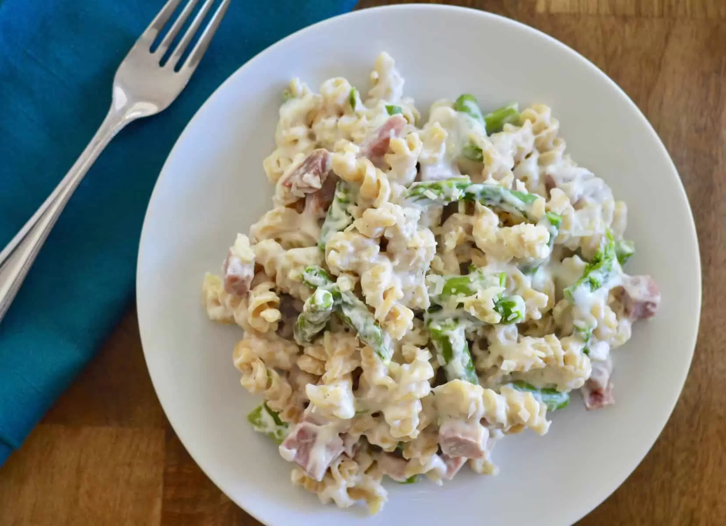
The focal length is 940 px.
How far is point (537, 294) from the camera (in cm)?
34.7
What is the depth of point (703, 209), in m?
0.410
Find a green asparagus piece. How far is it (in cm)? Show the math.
Pixel: (472, 194)
Edges: (407, 189), (535, 200)
Apparent size = √((535 − 407)² + (200 − 189)²) = 128 px
Physical size ≈ 4.8 cm
Distance = focal length × physical size ÷ apparent size = 940 × 4.8 ÷ 128 = 35.2 cm
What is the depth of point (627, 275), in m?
0.373
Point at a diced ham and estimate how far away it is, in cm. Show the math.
Pixel: (312, 448)
Edges: (280, 445), (343, 450)
Apparent size = √((343 − 280)² + (450 − 445)²) = 63 px
Physical size ≈ 2.3 cm
Distance = focal length × physical size ÷ apparent size = 940 × 2.3 ÷ 63 = 34.3 cm
